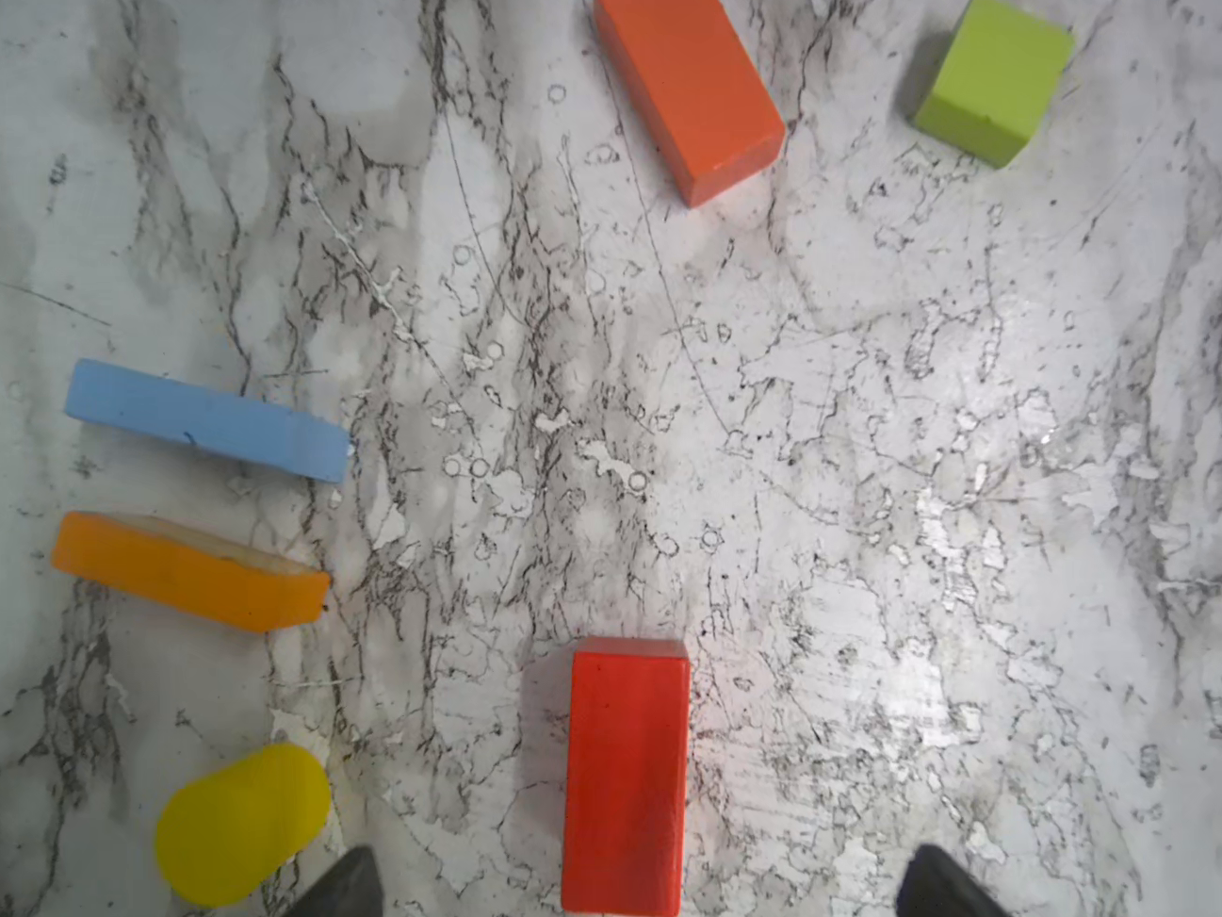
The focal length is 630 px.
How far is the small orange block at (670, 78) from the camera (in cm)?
16.8
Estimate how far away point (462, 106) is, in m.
0.191
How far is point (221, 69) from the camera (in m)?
0.192
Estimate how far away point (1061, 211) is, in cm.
18.6
